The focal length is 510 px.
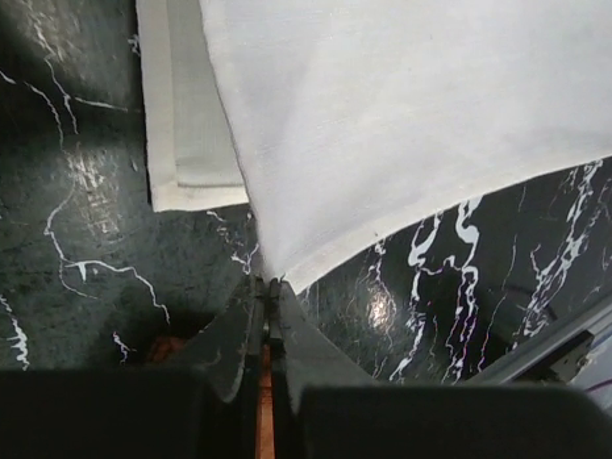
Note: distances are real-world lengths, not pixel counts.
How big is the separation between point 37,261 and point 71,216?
2.0 centimetres

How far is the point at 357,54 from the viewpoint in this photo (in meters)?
0.204

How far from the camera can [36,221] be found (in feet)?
0.561

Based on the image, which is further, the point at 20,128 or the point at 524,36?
the point at 524,36

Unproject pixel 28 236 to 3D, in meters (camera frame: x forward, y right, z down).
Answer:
(0.172, -0.096, 0.002)

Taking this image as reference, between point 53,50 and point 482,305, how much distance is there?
348 mm

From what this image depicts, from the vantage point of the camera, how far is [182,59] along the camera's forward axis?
0.572 ft

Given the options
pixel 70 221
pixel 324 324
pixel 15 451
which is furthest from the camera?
pixel 324 324

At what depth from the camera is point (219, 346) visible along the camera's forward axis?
0.301ft

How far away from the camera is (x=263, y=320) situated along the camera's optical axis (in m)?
0.109

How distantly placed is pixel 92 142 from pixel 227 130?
51mm

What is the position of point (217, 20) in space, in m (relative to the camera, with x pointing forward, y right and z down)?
(0.171, -0.030, -0.071)

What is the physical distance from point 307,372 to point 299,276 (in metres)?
0.094

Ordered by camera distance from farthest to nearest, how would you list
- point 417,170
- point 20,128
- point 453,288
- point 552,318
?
point 552,318, point 453,288, point 417,170, point 20,128

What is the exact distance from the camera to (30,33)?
0.144 m

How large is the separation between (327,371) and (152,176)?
129 mm

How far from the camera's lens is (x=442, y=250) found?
0.331 meters

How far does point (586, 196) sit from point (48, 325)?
39.9cm

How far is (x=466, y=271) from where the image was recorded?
1.189ft

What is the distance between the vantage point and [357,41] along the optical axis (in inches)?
7.97

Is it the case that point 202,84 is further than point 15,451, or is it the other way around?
point 202,84

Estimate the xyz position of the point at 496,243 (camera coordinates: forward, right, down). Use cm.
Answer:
(36.9, 13.4, 1.0)

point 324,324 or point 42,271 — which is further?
point 324,324
